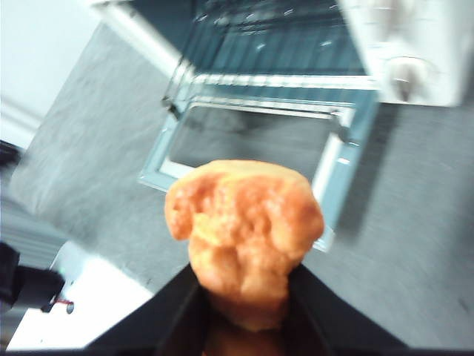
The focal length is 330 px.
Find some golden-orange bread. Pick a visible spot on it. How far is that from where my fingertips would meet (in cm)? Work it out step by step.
Where the fingertips would meet: at (245, 257), depth: about 12.3 cm
Golden-orange bread: at (249, 216), depth: about 8.7 cm
Ahead = object depth - fingertip depth = 8.7 - 12.3 = -3.6 cm
Right of the fingertips: about 0.1 cm
Down from the fingertips: about -1.9 cm
Distance = sqrt(ahead^2 + right^2 + down^2) = sqrt((-3.6)^2 + 0.1^2 + (-1.9)^2) = 4.1 cm
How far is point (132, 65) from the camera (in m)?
0.684
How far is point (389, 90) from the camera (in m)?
0.310
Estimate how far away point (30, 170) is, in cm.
74.0
